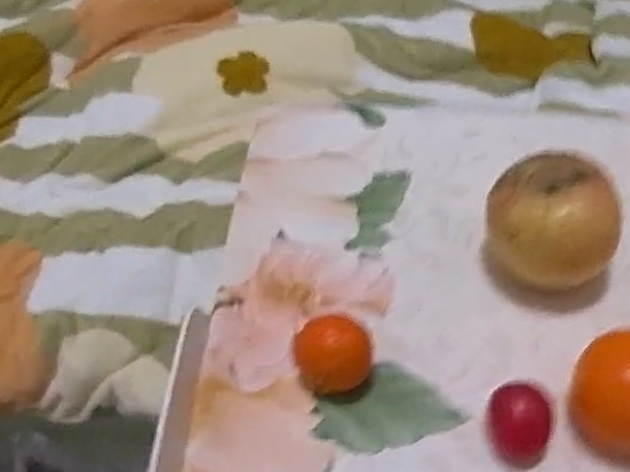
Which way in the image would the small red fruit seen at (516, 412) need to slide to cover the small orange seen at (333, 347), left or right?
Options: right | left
left
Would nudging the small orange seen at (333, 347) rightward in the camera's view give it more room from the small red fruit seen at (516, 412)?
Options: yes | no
no
